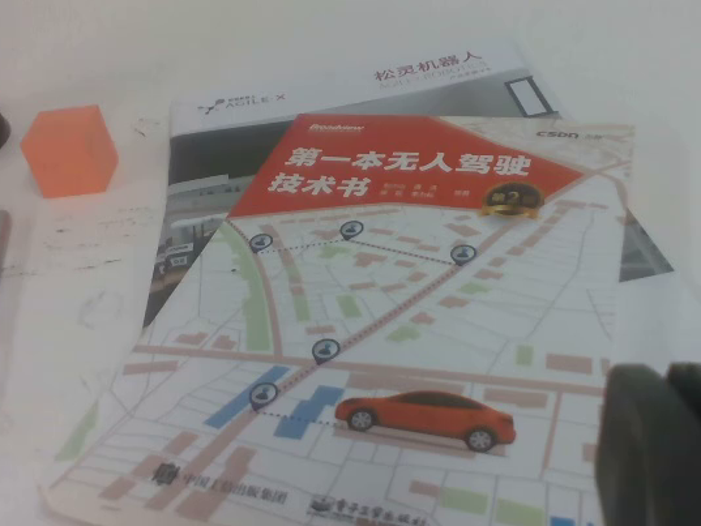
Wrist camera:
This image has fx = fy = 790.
From where the camera is, is the spot at (676, 144) the more distant one compared to the map book @ (384, 346)?
Yes
From where the camera is, is the spot at (667, 7) the more distant one compared to the spot at (169, 41)?
No
From where the camera is, is the spot at (584, 516) the more distant one compared to the spot at (313, 277)?
No
